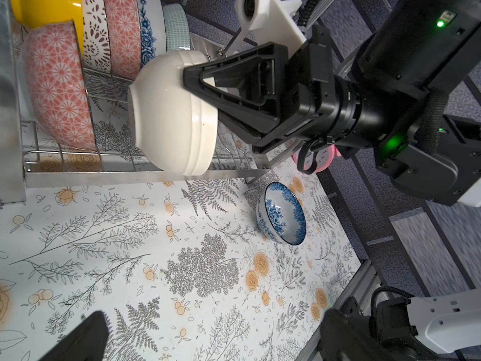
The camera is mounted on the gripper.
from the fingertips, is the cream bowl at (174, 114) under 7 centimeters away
No.
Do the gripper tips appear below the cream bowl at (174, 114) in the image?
Yes.
